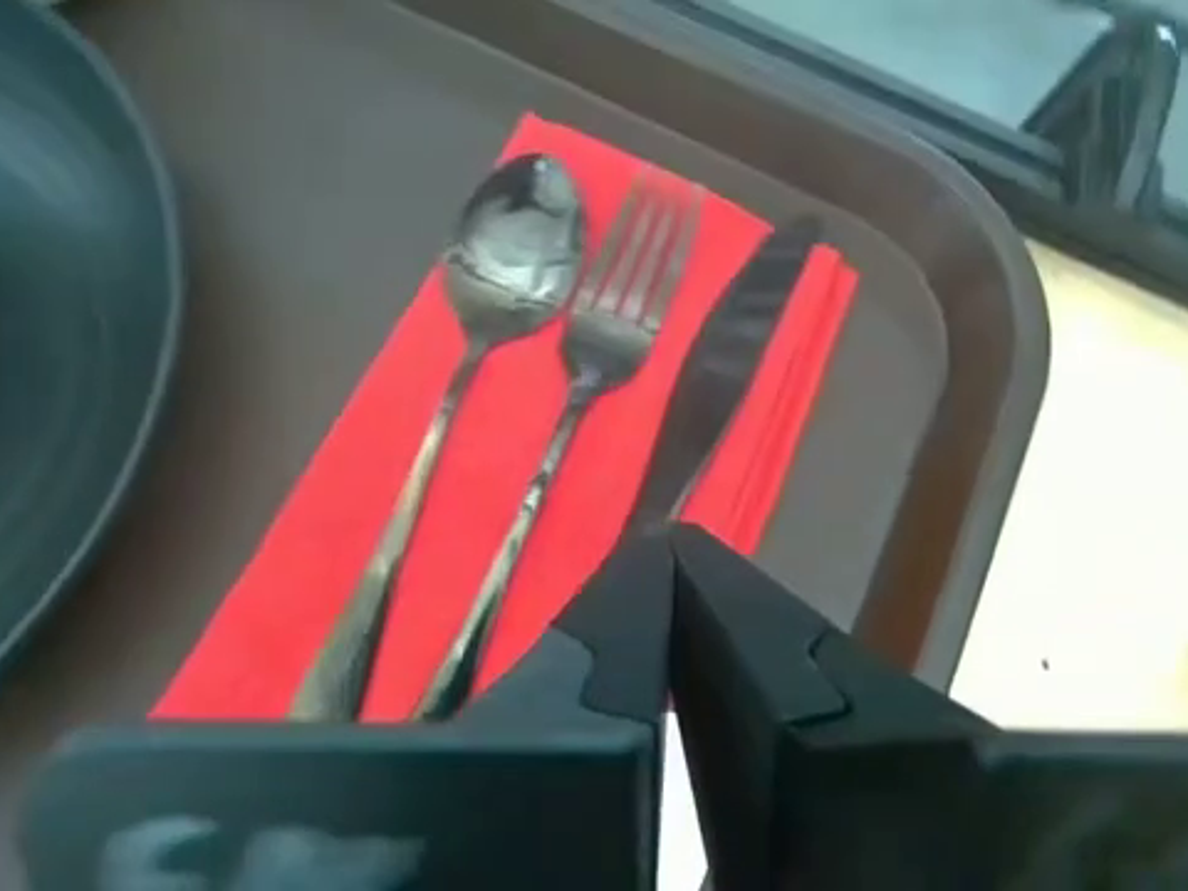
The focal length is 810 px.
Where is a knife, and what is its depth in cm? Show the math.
Pixel: (721, 362)
Edge pixels: (684, 360), (746, 391)
Apparent size = √((746 - 684)² + (391 - 360)²) = 69 px
Physical size ≈ 2.0 cm
Depth = focal length · physical size / apparent size = 810 · 2.0 / 69 = 23.5 cm
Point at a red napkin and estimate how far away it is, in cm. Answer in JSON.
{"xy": [238, 679], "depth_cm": 19.5}
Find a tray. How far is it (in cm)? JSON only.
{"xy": [330, 107], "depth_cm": 26.3}
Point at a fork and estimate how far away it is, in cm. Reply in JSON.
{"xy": [634, 275], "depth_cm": 23.9}
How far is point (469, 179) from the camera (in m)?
0.257
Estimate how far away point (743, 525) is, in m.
0.218
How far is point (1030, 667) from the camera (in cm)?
22.3
